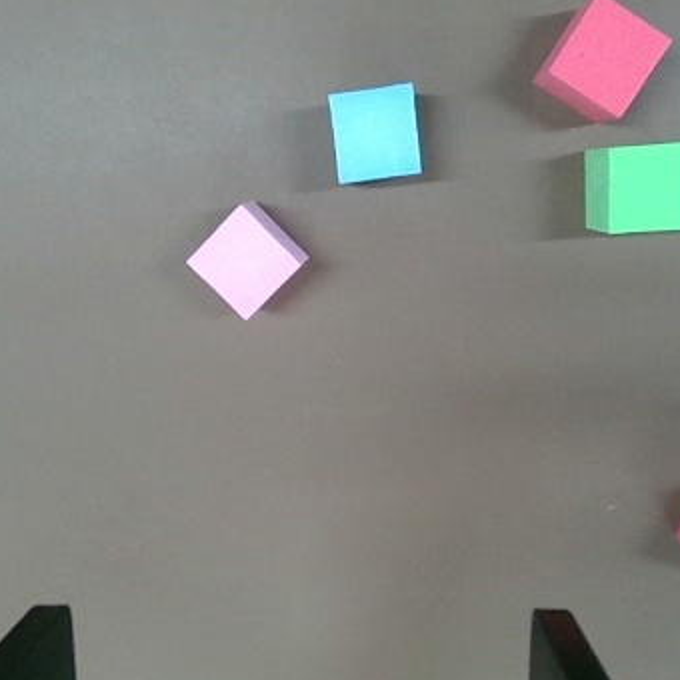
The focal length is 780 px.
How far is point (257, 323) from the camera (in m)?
0.636
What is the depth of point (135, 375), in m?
0.650
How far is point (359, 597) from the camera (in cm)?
69.0
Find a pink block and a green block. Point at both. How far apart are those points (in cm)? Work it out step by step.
Pink block: at (609, 51), depth ≈ 52.1 cm
Green block: at (639, 187), depth ≈ 53.9 cm
Offset in the image plane ≈ 9.2 cm
Depth offset = 53.9 − 52.1 = 1.8 cm
Distance = √(offset in the image plane² + depth offset²) = √(9.2² + 1.8²) = 9.4 cm
